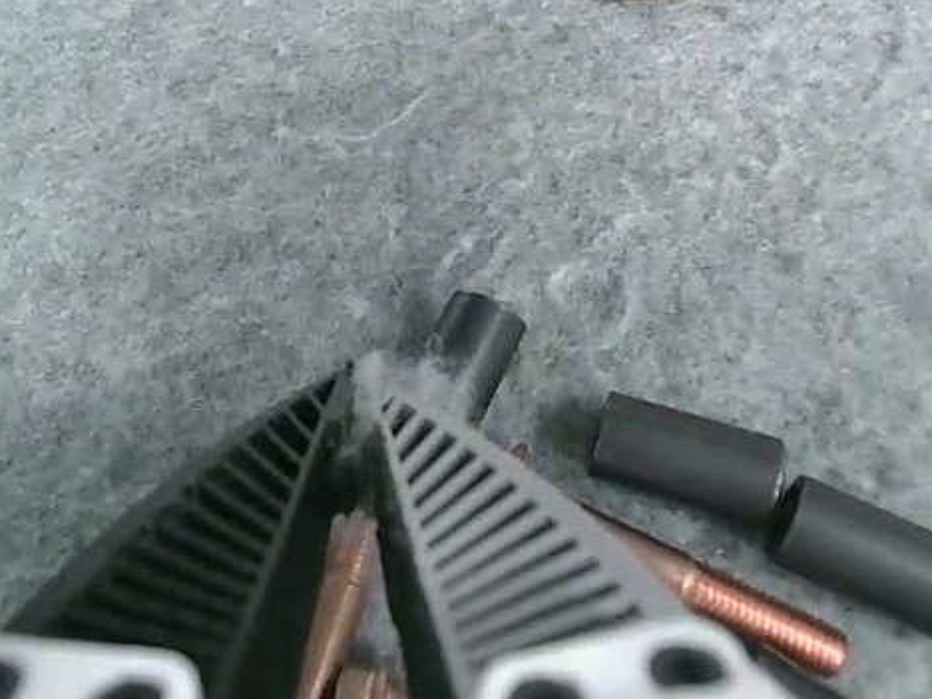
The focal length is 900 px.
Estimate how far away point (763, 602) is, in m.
0.163
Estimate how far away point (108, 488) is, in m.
0.196
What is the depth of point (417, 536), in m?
0.097
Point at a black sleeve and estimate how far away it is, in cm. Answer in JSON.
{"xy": [470, 345], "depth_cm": 18.5}
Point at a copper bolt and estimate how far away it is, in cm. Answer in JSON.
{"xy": [341, 574], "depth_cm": 17.4}
